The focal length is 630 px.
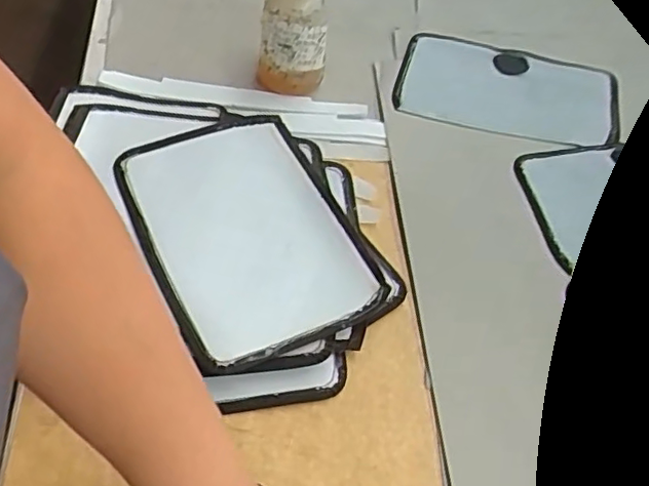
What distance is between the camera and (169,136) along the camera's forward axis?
0.537 meters

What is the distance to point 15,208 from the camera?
0.795 feet

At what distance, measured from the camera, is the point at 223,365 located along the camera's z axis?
43.1 centimetres

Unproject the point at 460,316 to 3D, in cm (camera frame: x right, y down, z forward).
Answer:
(11.0, 5.9, 51.0)

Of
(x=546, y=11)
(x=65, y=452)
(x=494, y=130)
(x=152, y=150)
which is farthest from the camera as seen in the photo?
(x=546, y=11)

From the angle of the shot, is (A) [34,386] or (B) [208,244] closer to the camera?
(A) [34,386]

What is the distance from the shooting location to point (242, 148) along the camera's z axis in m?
0.543

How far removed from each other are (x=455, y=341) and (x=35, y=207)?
1.143ft

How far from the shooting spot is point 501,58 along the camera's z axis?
0.663m

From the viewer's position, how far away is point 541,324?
0.495 m

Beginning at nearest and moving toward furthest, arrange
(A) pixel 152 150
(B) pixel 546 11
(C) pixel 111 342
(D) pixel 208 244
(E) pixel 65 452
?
1. (C) pixel 111 342
2. (E) pixel 65 452
3. (D) pixel 208 244
4. (A) pixel 152 150
5. (B) pixel 546 11

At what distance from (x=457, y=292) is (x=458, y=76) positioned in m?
0.245

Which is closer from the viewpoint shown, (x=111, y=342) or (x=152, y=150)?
(x=111, y=342)

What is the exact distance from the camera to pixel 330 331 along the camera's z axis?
0.455 meters

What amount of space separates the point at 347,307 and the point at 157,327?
20.1cm

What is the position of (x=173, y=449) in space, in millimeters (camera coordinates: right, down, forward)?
(-70, 95, 291)

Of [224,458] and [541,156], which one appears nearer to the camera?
[224,458]

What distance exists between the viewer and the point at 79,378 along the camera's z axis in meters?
0.277

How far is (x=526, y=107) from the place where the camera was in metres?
0.620

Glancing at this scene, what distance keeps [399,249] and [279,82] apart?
20.6cm

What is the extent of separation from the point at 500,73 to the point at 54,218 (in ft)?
1.711

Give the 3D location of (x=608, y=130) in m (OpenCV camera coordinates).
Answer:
(0.265, -0.105, 0.591)

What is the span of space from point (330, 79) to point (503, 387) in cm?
33.9
